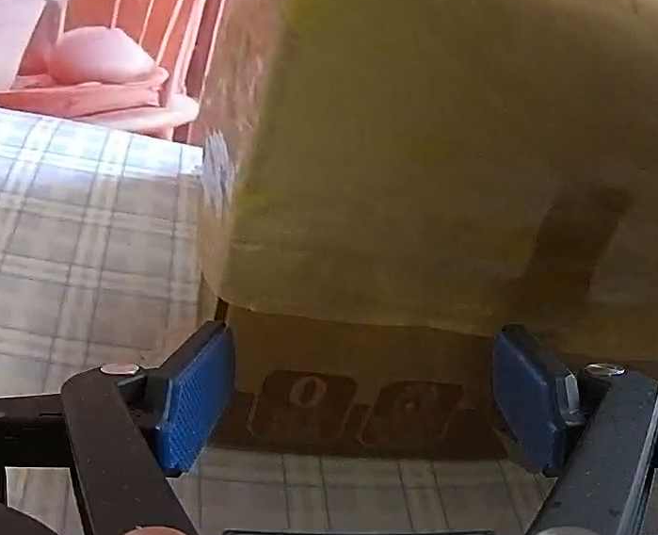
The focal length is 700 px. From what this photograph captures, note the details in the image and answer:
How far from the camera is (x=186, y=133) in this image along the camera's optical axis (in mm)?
602

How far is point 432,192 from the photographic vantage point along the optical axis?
0.207 m

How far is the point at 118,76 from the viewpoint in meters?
0.539

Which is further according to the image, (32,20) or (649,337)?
(32,20)

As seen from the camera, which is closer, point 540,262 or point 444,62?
point 444,62

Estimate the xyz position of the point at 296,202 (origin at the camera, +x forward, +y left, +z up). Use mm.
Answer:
(207, 10, 19)

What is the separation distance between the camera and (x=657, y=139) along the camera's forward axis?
20.0 cm

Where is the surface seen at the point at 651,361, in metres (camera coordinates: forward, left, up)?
(0.271, -0.135, -0.043)

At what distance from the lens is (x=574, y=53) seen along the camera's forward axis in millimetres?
177

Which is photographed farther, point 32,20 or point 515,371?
point 32,20

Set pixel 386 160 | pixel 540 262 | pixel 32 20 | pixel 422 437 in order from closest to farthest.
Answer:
pixel 386 160, pixel 540 262, pixel 422 437, pixel 32 20

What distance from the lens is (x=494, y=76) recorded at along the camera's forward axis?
0.182 metres

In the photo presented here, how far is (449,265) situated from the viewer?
0.227 meters

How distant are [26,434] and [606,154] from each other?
17.9 cm

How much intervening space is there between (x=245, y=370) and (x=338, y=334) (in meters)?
0.038

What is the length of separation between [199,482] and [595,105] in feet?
0.672

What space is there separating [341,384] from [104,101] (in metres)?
0.385

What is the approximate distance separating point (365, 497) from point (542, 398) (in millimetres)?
199

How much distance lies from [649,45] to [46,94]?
18.53 inches

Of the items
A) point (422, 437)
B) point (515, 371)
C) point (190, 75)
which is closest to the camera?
point (515, 371)

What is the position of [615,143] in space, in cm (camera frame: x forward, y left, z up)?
(19.9, -8.8, 3.6)

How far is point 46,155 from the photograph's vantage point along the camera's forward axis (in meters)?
0.404

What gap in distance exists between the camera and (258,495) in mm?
276
